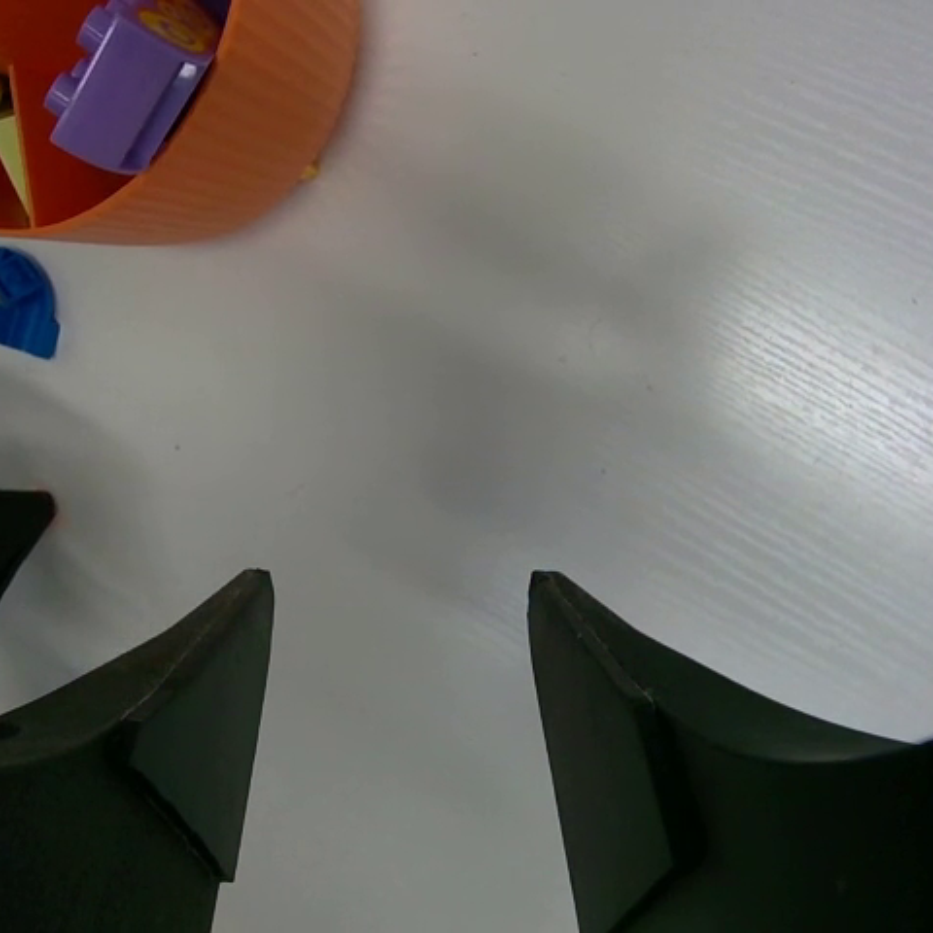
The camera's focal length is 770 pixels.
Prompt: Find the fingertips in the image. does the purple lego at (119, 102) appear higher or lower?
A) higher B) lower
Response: A) higher

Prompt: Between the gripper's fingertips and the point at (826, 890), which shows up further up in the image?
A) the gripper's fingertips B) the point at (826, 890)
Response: A) the gripper's fingertips

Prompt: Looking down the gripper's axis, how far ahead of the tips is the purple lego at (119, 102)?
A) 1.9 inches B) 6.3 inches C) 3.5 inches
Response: C) 3.5 inches

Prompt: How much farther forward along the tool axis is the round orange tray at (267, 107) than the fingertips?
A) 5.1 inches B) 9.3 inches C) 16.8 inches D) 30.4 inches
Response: A) 5.1 inches

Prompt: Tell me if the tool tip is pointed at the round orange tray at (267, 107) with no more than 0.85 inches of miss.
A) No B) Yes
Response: A) No

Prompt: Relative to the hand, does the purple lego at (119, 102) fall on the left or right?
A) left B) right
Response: A) left

